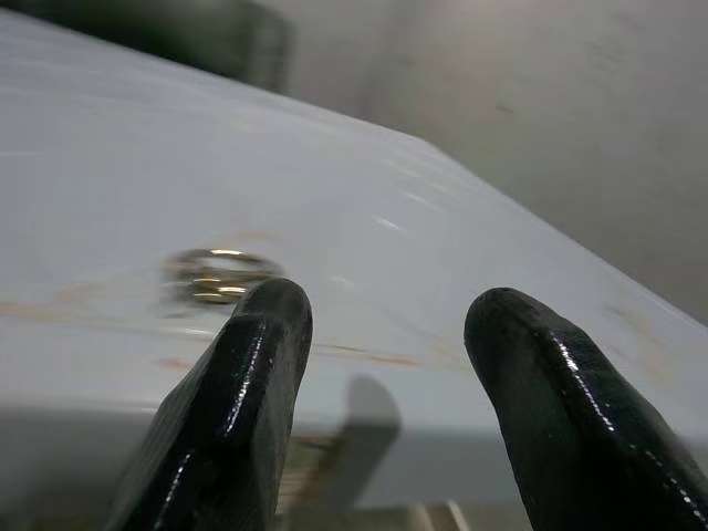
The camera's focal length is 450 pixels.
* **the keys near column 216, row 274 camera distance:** 18.4 centimeters
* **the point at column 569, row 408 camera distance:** 6.4 centimeters
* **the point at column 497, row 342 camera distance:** 9.0 centimeters
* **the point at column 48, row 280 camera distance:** 14.9 centimeters
